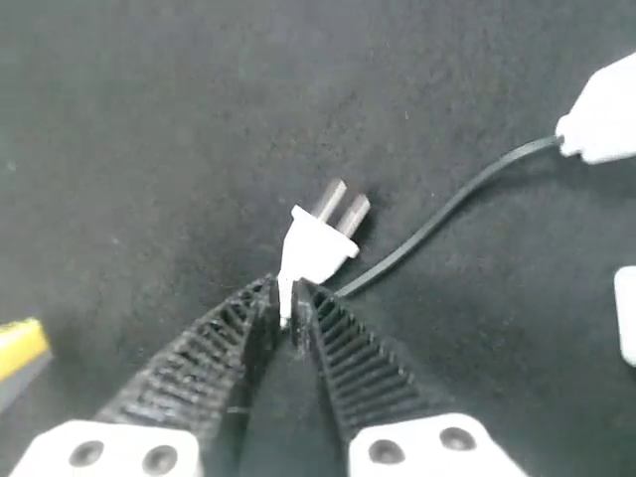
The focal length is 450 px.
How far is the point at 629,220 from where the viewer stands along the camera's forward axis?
0.471 ft

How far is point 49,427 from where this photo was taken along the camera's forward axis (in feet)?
0.587

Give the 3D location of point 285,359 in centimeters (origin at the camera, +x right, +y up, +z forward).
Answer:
(-1.0, -4.6, 16.2)

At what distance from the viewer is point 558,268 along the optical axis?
0.480 feet

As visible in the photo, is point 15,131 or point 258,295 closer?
point 258,295

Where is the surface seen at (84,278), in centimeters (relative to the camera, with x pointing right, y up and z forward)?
(-9.2, -1.9, 18.3)

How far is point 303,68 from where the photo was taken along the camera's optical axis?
17.3 centimetres

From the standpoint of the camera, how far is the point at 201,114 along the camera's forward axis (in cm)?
18.1

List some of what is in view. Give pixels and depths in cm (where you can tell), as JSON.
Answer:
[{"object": "white plug", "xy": [318, 243], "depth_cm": 14.8}, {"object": "black cord", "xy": [437, 224]}]

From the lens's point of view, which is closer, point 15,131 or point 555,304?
point 555,304

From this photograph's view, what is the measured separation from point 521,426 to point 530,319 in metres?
0.034

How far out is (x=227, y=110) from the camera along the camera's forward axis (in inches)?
7.03

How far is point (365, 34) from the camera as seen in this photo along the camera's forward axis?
0.170 m

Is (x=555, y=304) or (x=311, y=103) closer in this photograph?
(x=555, y=304)

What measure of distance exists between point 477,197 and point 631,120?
4.7 centimetres

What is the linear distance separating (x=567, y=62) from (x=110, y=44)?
17.9cm

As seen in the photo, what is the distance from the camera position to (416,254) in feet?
0.512

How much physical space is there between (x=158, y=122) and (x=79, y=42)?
0.185 feet
